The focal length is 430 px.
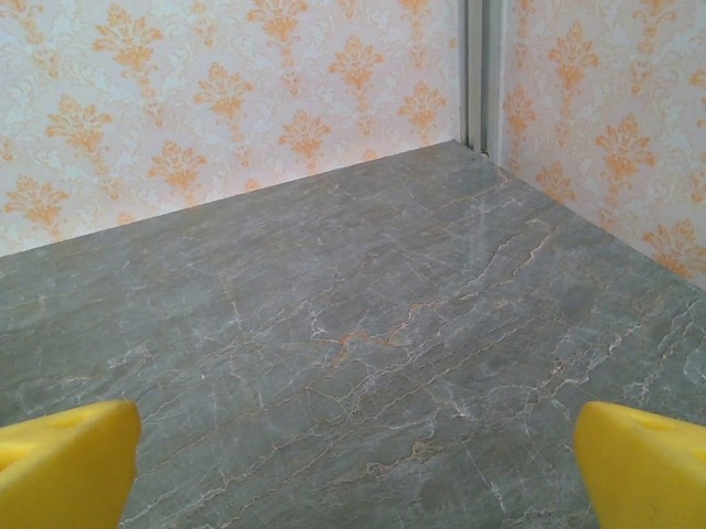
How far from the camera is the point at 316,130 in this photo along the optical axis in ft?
1.588

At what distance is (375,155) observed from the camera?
0.520 metres

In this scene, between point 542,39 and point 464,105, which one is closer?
point 542,39

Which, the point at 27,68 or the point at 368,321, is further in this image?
the point at 27,68

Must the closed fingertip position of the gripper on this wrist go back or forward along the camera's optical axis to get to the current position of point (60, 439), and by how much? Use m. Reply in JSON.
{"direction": "back", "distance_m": 0.021}

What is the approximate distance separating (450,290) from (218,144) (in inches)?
12.18

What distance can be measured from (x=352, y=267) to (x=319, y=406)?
0.404 feet

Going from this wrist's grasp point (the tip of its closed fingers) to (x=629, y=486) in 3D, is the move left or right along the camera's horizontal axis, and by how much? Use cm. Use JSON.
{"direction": "right", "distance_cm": 4.8}

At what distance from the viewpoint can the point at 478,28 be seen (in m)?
0.447

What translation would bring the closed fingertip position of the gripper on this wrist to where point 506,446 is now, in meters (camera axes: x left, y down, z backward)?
(-0.067, 0.048, -0.099)

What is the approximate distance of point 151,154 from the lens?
447 mm

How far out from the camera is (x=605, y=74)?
0.337m

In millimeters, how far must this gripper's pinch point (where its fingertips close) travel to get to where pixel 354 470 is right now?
117

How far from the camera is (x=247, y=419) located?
22.5 centimetres

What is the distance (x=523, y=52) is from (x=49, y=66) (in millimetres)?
446

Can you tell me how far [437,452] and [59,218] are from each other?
17.79 inches

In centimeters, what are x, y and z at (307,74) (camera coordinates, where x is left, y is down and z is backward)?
(5.3, -19.7, -45.3)

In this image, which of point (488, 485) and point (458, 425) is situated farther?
point (458, 425)

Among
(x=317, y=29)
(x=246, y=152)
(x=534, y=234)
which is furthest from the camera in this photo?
(x=246, y=152)

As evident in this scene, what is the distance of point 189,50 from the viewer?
0.411m

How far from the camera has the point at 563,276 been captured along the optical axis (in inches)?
11.08

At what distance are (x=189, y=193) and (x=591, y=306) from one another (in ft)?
1.334

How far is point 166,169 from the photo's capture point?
45.7cm

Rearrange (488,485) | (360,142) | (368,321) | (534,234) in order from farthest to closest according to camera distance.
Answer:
1. (360,142)
2. (534,234)
3. (368,321)
4. (488,485)

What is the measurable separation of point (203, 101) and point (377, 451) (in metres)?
0.383

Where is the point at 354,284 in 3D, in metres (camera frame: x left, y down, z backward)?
(0.002, 0.017, -0.306)

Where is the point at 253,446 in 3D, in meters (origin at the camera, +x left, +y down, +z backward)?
(0.051, 0.091, -0.211)
